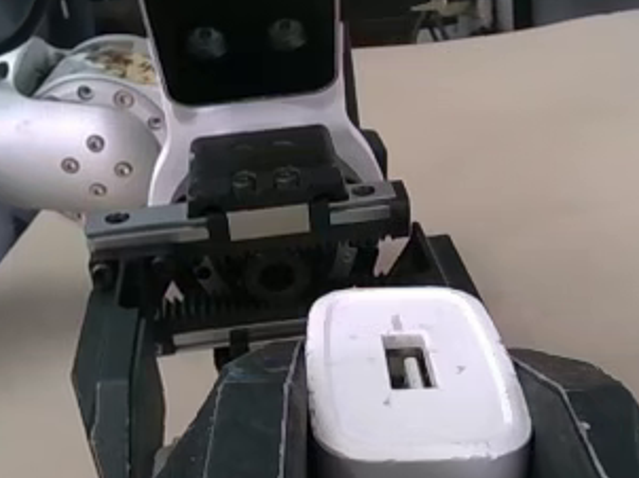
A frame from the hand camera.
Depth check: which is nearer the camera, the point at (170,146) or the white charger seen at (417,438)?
white charger seen at (417,438)

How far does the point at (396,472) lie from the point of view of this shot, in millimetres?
75

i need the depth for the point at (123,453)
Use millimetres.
153

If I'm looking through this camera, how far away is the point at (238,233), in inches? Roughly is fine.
8

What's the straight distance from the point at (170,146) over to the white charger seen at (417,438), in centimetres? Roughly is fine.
16

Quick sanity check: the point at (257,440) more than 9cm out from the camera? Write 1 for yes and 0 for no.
0

